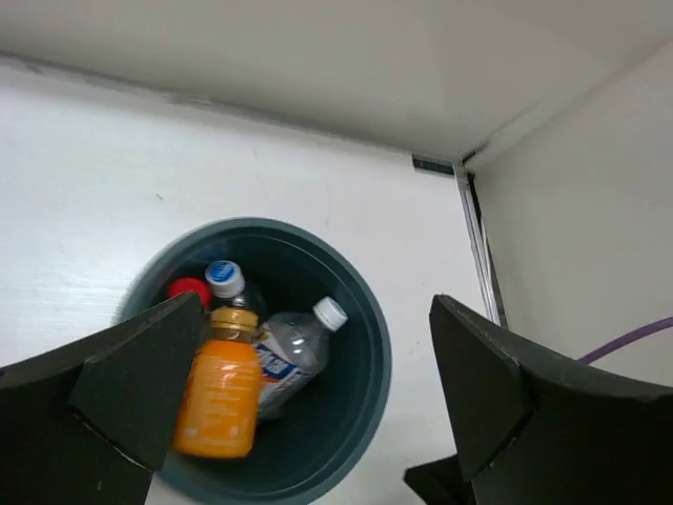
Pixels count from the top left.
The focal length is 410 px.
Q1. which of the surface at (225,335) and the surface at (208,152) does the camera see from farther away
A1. The surface at (208,152).

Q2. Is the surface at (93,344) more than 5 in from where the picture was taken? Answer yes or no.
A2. No.

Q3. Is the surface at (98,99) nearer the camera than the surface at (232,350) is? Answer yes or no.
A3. No.

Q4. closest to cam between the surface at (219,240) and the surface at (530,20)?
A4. The surface at (219,240).

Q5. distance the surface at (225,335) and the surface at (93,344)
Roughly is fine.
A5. 11 in.

